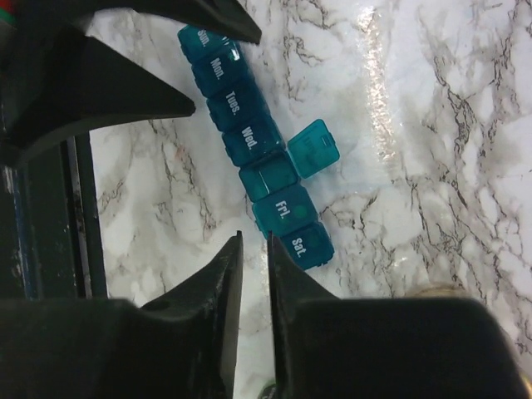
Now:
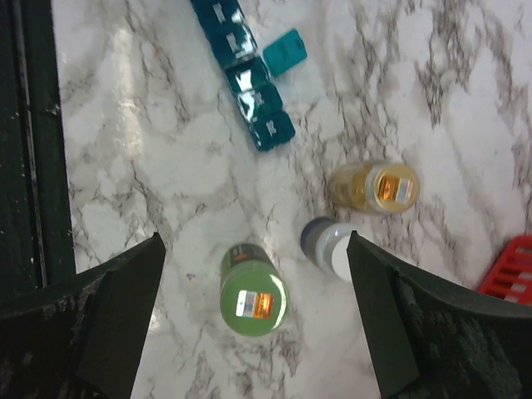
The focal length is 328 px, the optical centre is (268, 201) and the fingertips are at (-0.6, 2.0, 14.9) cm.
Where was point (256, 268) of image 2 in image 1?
out of view
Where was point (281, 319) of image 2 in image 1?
out of view
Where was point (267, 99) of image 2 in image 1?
[294, 207]
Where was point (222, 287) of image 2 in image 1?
out of view
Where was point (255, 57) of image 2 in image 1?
[278, 154]
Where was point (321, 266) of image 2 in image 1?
out of view
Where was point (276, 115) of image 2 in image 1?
[306, 229]
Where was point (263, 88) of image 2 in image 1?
[289, 193]
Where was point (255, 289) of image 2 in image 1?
out of view
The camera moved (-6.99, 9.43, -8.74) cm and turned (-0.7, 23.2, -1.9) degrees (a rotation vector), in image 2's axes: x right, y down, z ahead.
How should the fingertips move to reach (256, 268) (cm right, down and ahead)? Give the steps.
Same point in image 1: out of view, so can't triangulate
Depth ≈ 23.4 cm
Right of the camera = (x − centre x) × depth ÷ focal length = (256 − 268) × 23.4 ÷ 328 = -0.9 cm
Down from the camera = (y − centre y) × depth ÷ focal length = (268 − 201) × 23.4 ÷ 328 = 4.8 cm
Offset = (right, down, depth) − fingertips = (-0.9, 4.8, 23.4) − (-0.6, 2.0, 14.9) = (-0.3, 2.8, 8.5) cm
Between the fingers? no
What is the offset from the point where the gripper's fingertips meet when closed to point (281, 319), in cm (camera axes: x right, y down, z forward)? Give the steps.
Same point in image 1: out of view, so can't triangulate
Depth ≈ 23.3 cm
Right of the camera = (x − centre x) × depth ÷ focal length = (281 − 268) × 23.3 ÷ 328 = 0.9 cm
Down from the camera = (y − centre y) × depth ÷ focal length = (319 − 201) × 23.3 ÷ 328 = 8.4 cm
Offset = (right, down, depth) − fingertips = (0.9, 8.4, 23.3) − (-0.6, 2.0, 14.9) = (1.5, 6.4, 8.4) cm
Between the fingers? no
